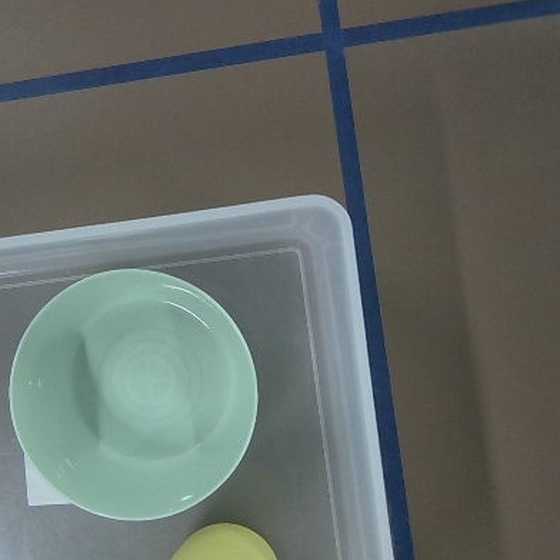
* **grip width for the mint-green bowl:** 12 centimetres
